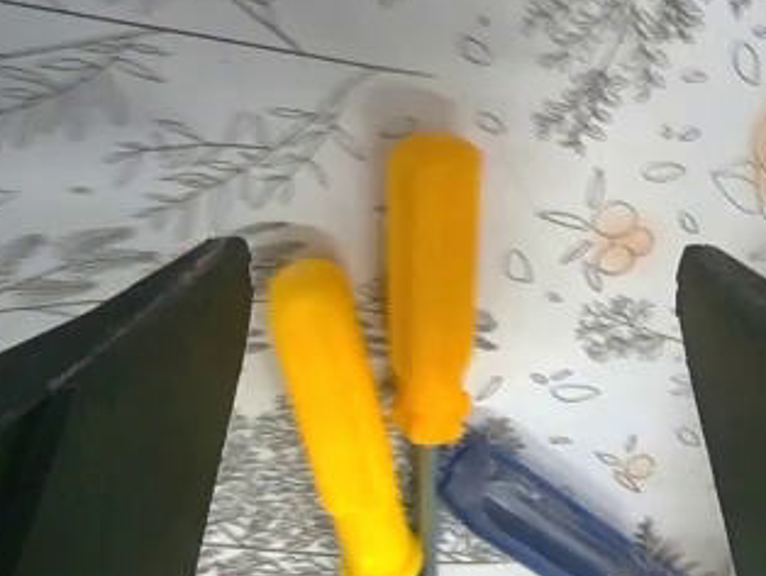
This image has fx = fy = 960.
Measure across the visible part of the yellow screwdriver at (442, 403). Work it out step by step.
Physical size ≈ 1.6 cm
Opposite edges: (396, 402), (470, 405)
Size in pixels = sqrt((470 - 396)^2 + (405 - 402)^2) = 74 px
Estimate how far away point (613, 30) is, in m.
0.184
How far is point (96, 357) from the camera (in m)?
0.096
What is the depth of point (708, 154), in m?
0.200
